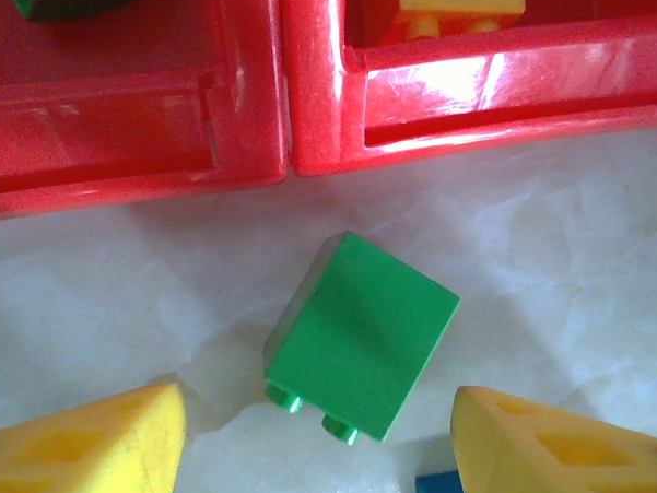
Q: Which is farther from the spot the photo was taken from, the surface at (190, 444) or the red tray near (316, 115)?
A: the surface at (190, 444)
Q: How far does the camera sit from the surface at (86, 179) (metres)? Roughly is fine.
A: approx. 0.09 m
Q: how far the red tray near (316, 115) from the green brick near (361, 333)
In metres, please. Roughly is fine.
A: approx. 0.05 m
Q: Can you tell how far the green brick near (361, 333) is from the camera (metres)? Roughly is fine.
A: approx. 0.10 m
Q: the surface at (535, 462) further from lens than the surface at (540, 67)
Answer yes or no.
A: no
Q: farther from camera: the surface at (301, 18) or the surface at (367, 423)?
A: the surface at (367, 423)
